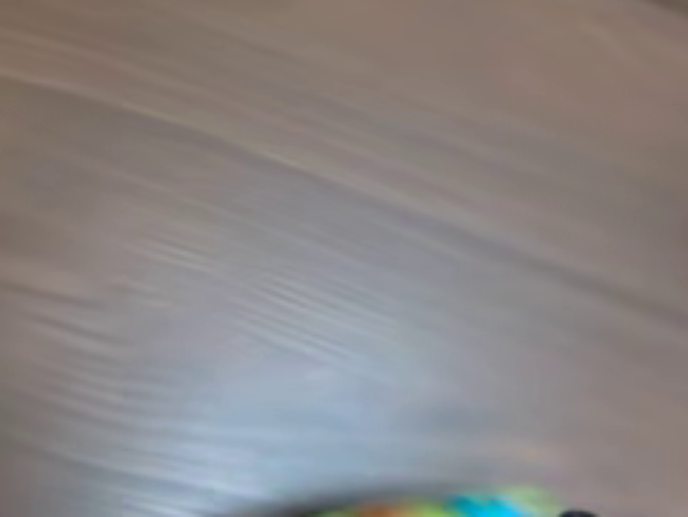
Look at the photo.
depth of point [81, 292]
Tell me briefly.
It's roughly 42.9 cm from the lens.
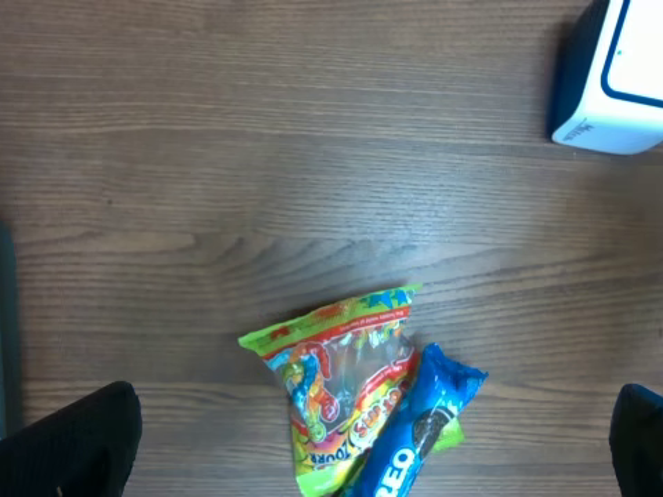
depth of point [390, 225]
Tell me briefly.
It's roughly 39.0 cm from the lens.
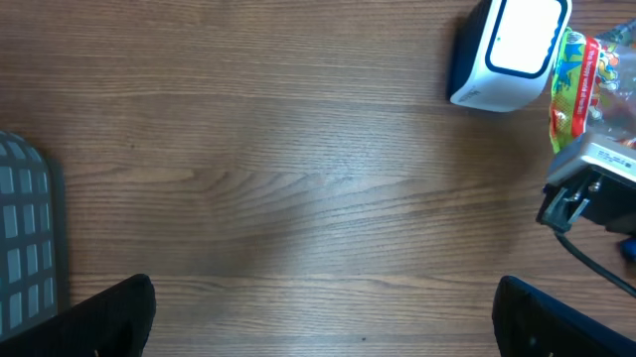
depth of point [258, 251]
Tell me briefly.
It's roughly 38.0 cm from the lens.
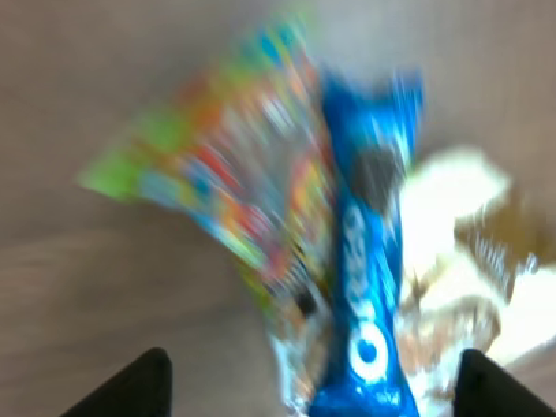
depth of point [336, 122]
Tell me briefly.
It's roughly 25.6 cm from the lens.
